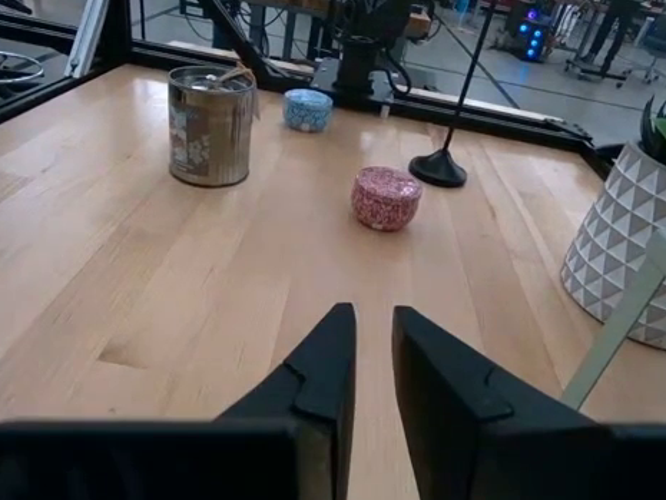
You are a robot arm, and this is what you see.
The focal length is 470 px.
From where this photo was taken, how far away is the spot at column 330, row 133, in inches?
I'd say 23.8 in.

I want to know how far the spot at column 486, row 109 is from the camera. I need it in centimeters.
Somewhere near 75.9 cm.

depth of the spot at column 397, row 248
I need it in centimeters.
Maybe 40.9 cm.

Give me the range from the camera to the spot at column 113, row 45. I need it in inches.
Somewhere near 26.8 in.

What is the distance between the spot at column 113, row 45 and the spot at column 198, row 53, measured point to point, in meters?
It's about 0.123 m.

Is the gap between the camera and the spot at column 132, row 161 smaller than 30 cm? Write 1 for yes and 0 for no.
0

